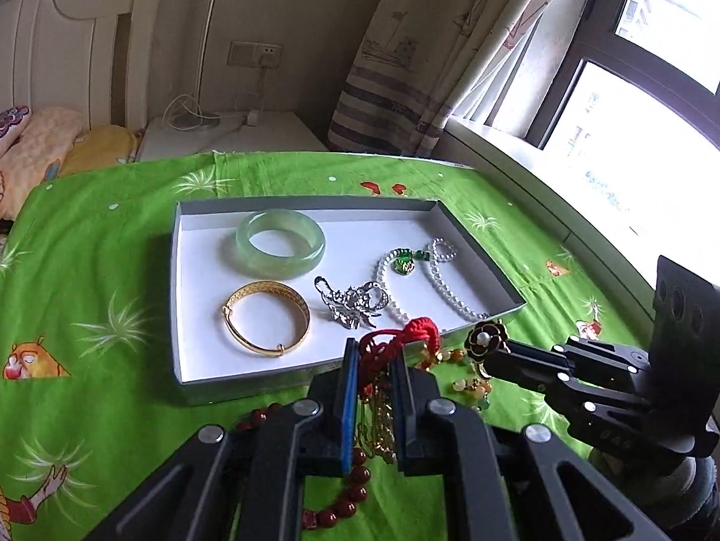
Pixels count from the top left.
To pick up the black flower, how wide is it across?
My estimate is 3.0 cm.
